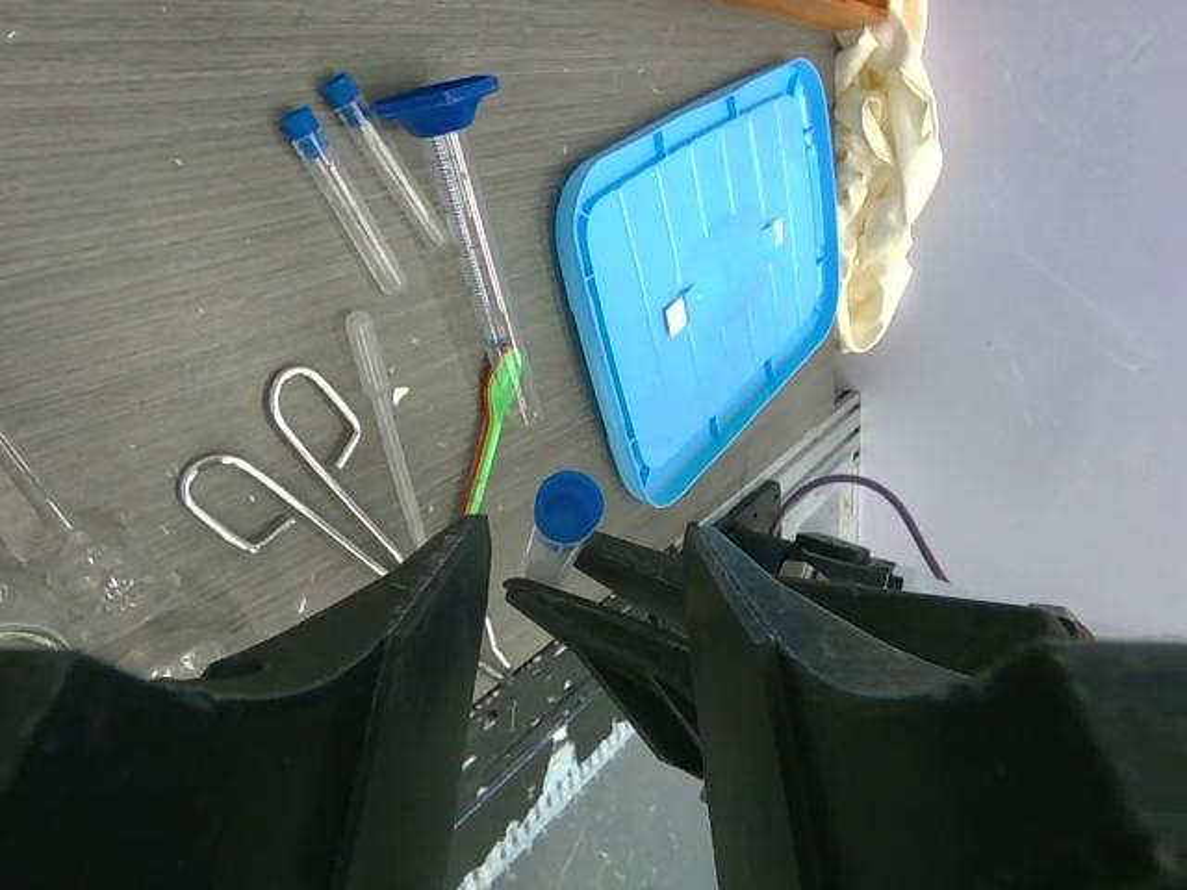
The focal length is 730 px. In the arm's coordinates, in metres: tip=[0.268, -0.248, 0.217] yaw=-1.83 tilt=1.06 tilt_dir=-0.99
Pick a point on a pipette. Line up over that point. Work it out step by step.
Pipette: pixel (360, 325)
Spot straight below the gripper: (181, 430)
Gap right in the picture ≈ 0.073 m
Gap up in the picture ≈ 0.040 m
Picture right, in the arm's axes = (cos(yaw), sin(yaw)) = (cos(-1.83), sin(-1.83)) = (-0.256, -0.967)
Picture up, in the arm's axes = (-sin(yaw), cos(yaw)) = (0.967, -0.256)
Move = gap right × picture right + gap up × picture up = 0.073 × (-0.256, -0.967) + 0.040 × (0.967, -0.256) = (0.020, -0.081) m
Goal = tip + move = (0.268, -0.248) + (0.020, -0.081) = (0.288, -0.329) m
Distance to move = √(0.020² + (-0.081)²) = 0.083 m
Lined up to begin with (within 0.02 m)? 0.083 ≥ 0.02, so no
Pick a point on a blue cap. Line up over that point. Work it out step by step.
Blue cap: pixel (570, 505)
Spot straight below the gripper: (181, 430)
Gap right in the picture ≈ -0.011 m (measured parallel to the ground, though from here the point appears right of the landing spot)
Gap up in the picture ≈ 0.009 m (measured parallel to the ground, though from here the point appears below the landing spot)
Picture right, in the arm's axes = (cos(yaw), sin(yaw)) = (cos(-1.83), sin(-1.83)) = (-0.256, -0.967)
Picture up, in the arm's axes = (-sin(yaw), cos(yaw)) = (0.967, -0.256)
Move = gap right × picture right + gap up × picture up = -0.011 × (-0.256, -0.967) + 0.009 × (0.967, -0.256) = (0.012, 0.008) m
Goal = tip + move = (0.268, -0.248) + (0.012, 0.008) = (0.280, -0.240) m
Distance to move = √(0.012² + 0.008²) = 0.014 m
Lined up to begin with (within 0.02 m)? 0.014 < 0.02, so yes
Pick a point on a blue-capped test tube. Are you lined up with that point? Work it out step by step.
Blue-capped test tube: pixel (299, 125)
Spot straight below the gripper: (181, 430)
Gap right in the picture ≈ 0.047 m
Gap up in the picture ≈ 0.118 m
Picture right, in the arm's axes = (cos(yaw), sin(yaw)) = (cos(-1.83), sin(-1.83)) = (-0.256, -0.967)
Picture up, in the arm's axes = (-sin(yaw), cos(yaw)) = (0.967, -0.256)
Move = gap right × picture right + gap up × picture up = 0.047 × (-0.256, -0.967) + 0.118 × (0.967, -0.256) = (0.102, -0.076) m
Goal = tip + move = (0.268, -0.248) + (0.102, -0.076) = (0.370, -0.324) m
Distance to move = √(0.102² + (-0.076)²) = 0.127 m
Lined up (within 0.02 m)? 0.127 ≥ 0.02, so no
